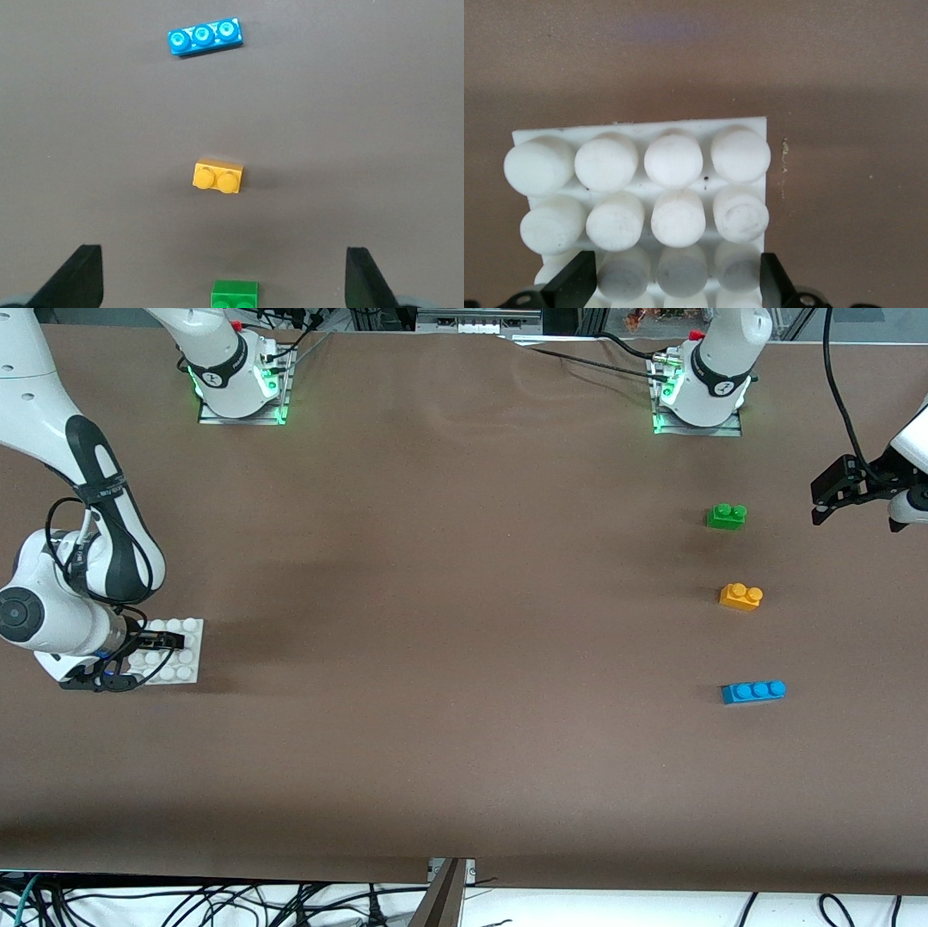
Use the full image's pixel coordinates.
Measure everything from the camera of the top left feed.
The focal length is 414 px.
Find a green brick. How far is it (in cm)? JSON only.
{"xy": [234, 302], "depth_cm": 55.1}
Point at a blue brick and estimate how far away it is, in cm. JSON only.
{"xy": [207, 37], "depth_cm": 53.4}
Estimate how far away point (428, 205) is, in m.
0.581
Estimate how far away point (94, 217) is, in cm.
59.6
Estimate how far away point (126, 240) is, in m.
0.597
